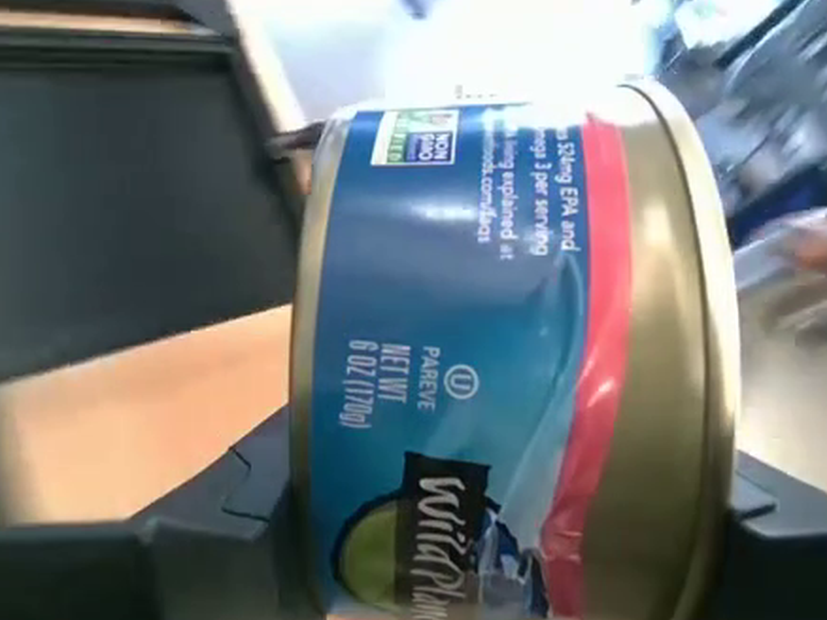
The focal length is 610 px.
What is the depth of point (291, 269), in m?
0.53
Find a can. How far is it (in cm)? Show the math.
Location: (518, 377)
Edges: (291, 357), (737, 357)
Apparent span = 737 - 291 = 446 px
Actual span: about 4.6 cm
Distance from the camera = focal length * actual span / apparent span = 610 * 4.6 / 446 = 6.3 cm
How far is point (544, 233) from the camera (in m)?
0.07
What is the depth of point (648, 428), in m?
0.06
